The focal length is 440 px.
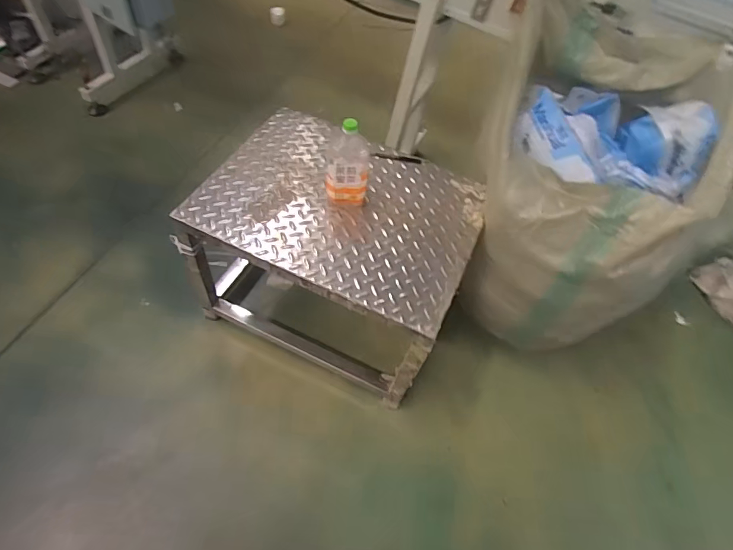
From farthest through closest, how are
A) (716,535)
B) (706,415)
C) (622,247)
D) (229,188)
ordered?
(706,415), (716,535), (229,188), (622,247)

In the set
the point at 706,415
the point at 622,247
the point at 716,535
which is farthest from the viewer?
the point at 706,415

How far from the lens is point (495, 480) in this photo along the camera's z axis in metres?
1.228

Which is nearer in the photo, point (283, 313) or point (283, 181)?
point (283, 181)

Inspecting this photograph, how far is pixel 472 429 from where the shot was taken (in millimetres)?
1275

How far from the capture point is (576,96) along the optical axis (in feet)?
3.636

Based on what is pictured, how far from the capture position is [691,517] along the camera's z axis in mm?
1198

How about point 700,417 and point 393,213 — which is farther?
point 700,417

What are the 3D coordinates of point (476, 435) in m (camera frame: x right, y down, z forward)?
(0.317, 0.464, 1.271)

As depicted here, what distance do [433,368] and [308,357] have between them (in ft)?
1.253

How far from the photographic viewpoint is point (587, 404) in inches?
51.55

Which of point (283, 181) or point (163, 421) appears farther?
point (163, 421)

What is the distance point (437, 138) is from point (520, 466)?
4.581 feet

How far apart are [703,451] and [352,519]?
110.5cm

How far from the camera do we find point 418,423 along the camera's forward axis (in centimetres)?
125.5

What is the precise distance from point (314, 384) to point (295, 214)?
1.712ft

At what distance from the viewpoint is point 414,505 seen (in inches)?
45.33

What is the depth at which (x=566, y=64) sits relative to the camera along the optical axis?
101.9 cm

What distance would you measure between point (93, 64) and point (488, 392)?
91.65 inches

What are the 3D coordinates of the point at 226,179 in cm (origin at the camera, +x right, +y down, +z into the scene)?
(-35.0, -23.8, 110.5)

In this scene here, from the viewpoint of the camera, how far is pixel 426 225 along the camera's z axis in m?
1.077

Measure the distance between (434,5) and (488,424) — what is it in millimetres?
1151

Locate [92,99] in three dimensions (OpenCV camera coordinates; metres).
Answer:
(-1.169, -0.749, 1.885)
